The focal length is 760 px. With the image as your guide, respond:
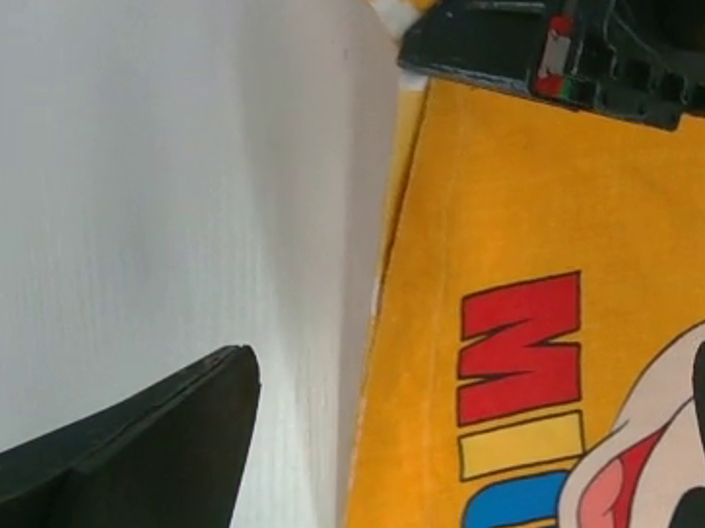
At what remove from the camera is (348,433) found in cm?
39.1

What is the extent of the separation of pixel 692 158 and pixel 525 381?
0.155 m

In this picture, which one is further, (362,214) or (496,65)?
(362,214)

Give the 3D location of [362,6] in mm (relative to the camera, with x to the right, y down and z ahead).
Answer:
(5, -126, 375)

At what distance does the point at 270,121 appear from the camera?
37.5cm

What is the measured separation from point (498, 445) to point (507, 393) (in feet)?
0.095

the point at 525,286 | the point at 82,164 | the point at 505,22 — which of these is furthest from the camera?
the point at 525,286

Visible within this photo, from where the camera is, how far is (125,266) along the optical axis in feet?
1.227

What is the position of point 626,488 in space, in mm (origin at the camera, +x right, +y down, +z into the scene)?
(155, 127, 412)

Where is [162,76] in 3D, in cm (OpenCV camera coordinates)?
(-8.7, -8.7, 36.9)

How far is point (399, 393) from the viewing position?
39.1cm

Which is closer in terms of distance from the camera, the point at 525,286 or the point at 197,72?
the point at 197,72

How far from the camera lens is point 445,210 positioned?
0.387 m

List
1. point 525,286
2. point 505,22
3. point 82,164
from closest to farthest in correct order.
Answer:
point 505,22, point 82,164, point 525,286

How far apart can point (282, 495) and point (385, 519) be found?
2.15 inches

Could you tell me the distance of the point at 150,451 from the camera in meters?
0.106

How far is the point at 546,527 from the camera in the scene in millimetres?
408

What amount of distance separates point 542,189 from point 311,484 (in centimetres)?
19.3

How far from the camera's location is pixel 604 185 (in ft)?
1.294

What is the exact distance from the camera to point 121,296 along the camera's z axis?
1.231ft

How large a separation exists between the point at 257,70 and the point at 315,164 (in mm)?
52

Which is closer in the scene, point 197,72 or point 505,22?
point 505,22

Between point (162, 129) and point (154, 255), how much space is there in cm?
5.9
